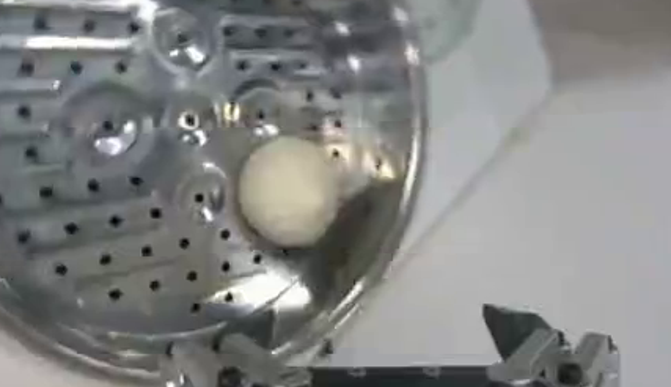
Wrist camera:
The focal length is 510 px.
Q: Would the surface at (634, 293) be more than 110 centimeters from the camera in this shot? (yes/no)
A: no
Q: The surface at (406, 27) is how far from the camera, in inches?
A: Maybe 13.7 inches.
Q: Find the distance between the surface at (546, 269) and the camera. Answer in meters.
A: 0.532 meters.
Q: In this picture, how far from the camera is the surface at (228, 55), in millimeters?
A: Its depth is about 351 millimeters.
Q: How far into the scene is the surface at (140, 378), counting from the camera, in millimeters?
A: Close to 258 millimeters.
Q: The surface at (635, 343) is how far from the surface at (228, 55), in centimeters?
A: That's roughly 40.3 centimeters.
